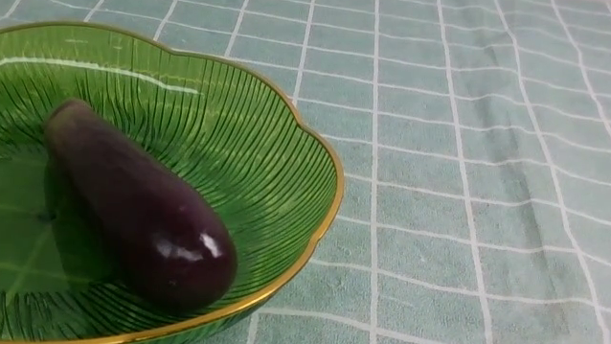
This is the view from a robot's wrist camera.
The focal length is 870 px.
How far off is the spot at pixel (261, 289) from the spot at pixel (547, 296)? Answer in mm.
153 mm
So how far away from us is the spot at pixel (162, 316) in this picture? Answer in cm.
33.6 cm
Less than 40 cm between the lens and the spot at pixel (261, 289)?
yep
